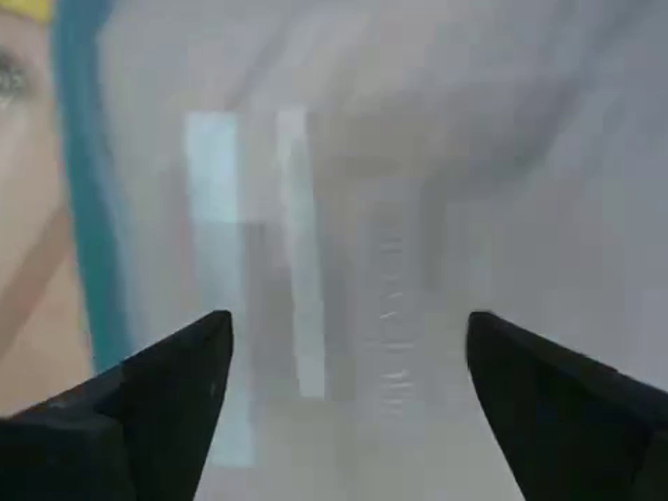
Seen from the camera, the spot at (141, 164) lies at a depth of 17 centimetres.
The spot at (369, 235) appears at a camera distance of 17 centimetres.
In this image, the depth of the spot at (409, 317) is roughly 18 centimetres.
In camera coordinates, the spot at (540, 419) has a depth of 8 centimetres.
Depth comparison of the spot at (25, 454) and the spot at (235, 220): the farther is the spot at (235, 220).
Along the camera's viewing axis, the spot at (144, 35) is 16 centimetres out.
